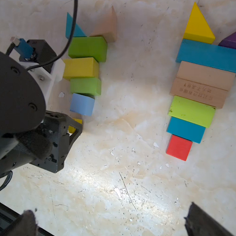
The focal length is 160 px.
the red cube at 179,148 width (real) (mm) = 32
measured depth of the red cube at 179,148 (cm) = 24.1
